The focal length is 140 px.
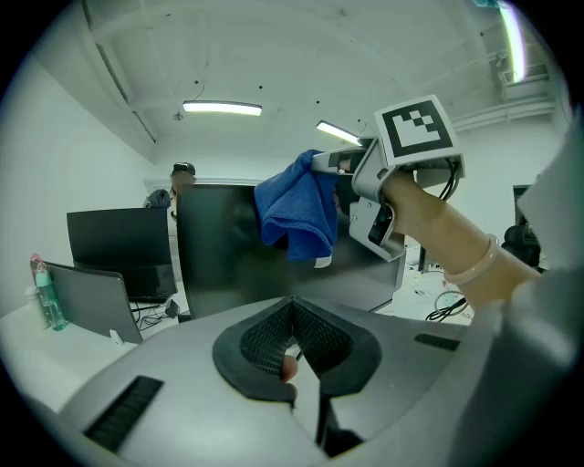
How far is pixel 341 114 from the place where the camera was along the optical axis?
2220 mm

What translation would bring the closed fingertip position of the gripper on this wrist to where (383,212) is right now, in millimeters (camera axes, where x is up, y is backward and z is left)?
(76, -32, -100)

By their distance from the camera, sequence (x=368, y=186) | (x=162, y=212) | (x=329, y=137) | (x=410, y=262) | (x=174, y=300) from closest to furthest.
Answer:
(x=368, y=186) < (x=162, y=212) < (x=174, y=300) < (x=410, y=262) < (x=329, y=137)

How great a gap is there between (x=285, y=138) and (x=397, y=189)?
3.52m

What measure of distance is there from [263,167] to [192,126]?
6.109ft

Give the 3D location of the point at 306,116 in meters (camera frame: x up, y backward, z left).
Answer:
(2.333, -2.296, -0.308)

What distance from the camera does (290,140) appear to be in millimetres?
2958

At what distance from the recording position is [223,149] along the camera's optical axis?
2635 mm

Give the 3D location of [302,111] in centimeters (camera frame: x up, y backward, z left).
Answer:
(234.0, -218.0, -22.6)

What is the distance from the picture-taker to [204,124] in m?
2.16

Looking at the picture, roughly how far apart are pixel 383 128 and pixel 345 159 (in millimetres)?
64

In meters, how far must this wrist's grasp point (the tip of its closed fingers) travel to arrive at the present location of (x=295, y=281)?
0.16

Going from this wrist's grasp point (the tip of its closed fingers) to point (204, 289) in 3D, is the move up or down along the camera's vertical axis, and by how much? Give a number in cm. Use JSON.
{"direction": "down", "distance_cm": 5.0}

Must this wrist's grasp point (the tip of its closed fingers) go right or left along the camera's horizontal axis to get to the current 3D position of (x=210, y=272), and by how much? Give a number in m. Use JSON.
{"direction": "left", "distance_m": 0.146}

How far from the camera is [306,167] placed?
0.22 metres

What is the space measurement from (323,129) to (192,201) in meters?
2.67

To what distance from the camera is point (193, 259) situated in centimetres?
20.1

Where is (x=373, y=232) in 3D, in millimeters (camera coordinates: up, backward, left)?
(-1, -152, -100)

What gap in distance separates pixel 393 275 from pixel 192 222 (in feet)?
1.89

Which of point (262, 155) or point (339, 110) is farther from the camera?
point (262, 155)

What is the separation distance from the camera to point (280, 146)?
305.7 centimetres

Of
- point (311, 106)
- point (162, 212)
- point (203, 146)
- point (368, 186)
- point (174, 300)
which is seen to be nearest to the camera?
point (368, 186)

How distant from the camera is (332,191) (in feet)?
0.72

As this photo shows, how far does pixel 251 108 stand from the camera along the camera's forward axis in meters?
1.56

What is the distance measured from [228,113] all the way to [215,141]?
0.76 metres

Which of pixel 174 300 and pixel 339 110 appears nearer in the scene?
pixel 174 300

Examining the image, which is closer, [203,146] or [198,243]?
[198,243]
